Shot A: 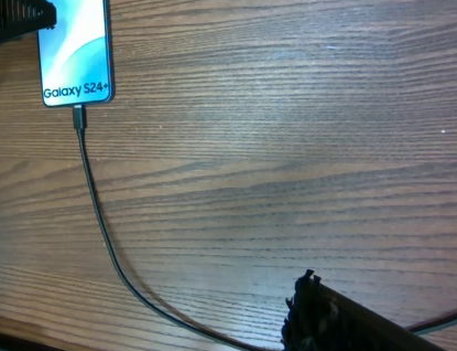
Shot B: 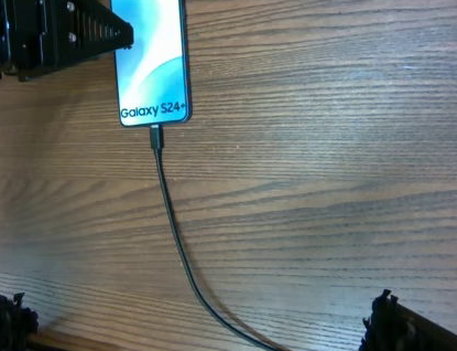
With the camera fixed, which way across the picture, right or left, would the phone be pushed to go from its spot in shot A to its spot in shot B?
right
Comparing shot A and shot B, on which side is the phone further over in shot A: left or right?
left
